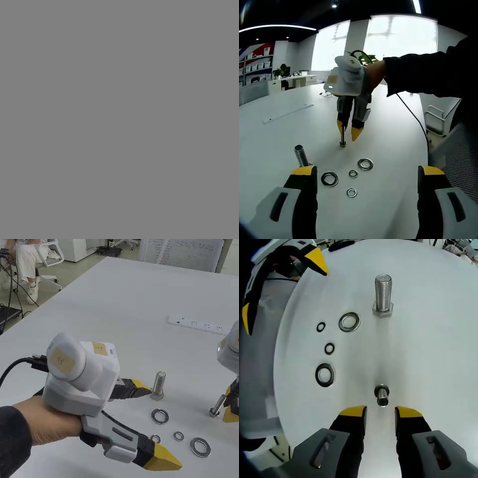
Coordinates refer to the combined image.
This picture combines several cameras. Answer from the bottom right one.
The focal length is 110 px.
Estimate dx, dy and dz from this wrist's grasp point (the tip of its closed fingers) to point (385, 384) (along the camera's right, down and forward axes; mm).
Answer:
(10, -30, 11)

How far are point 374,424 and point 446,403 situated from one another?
0.378 ft

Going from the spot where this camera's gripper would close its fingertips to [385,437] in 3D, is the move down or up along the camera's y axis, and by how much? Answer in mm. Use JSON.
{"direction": "down", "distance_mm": 51}

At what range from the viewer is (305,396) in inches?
6.18

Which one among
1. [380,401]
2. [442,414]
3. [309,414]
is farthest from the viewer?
[309,414]

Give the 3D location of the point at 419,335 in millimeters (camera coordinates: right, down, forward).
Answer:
(87, -35, 132)

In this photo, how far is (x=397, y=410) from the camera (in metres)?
0.087

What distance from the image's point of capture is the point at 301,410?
156 mm

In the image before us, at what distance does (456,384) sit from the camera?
10.7 centimetres

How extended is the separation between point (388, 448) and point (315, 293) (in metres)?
0.328

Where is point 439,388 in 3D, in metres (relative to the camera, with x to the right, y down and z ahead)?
(0.113, 0.043, 0.114)

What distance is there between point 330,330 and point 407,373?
0.132 metres

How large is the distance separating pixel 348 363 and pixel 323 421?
0.105 metres

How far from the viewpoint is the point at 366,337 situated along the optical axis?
14.8cm

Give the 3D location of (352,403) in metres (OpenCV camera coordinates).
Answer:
(-0.010, 0.062, 0.138)

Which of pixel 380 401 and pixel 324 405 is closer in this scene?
pixel 380 401

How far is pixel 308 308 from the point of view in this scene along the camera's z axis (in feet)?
0.615

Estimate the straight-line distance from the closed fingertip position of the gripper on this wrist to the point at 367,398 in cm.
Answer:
2.3

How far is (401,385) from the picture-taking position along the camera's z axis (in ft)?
0.420

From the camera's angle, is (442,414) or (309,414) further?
(309,414)

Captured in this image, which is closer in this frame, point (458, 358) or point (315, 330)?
point (458, 358)

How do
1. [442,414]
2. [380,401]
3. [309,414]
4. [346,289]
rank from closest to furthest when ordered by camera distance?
1. [380,401]
2. [442,414]
3. [309,414]
4. [346,289]

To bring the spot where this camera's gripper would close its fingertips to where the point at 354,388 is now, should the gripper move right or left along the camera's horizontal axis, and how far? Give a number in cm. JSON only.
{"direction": "left", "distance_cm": 3.2}

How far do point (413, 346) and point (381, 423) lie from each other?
117mm

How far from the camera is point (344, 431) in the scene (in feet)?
0.218

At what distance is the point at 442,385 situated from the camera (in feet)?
0.372

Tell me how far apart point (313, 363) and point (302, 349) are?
0.036 meters
